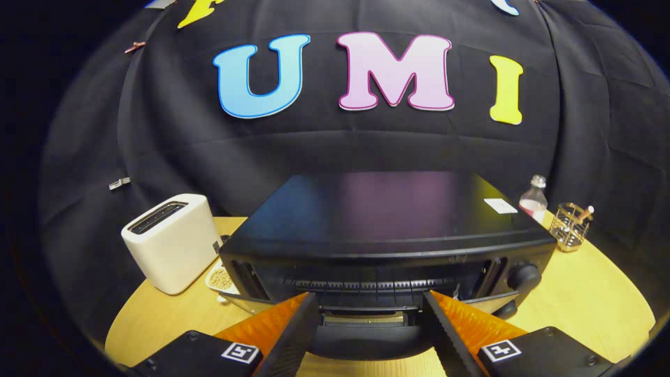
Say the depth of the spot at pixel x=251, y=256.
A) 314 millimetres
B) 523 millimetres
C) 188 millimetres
C)
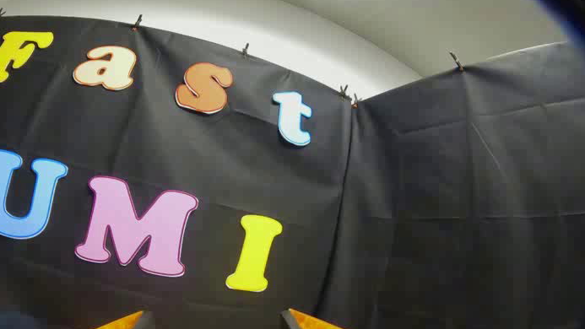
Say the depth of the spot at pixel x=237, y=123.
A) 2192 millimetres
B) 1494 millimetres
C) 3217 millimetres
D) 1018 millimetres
D)
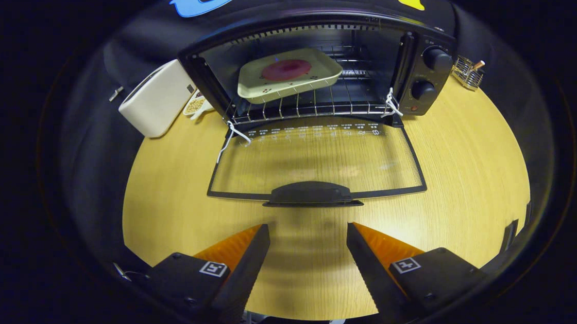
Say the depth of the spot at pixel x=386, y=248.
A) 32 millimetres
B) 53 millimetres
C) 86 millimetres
C)
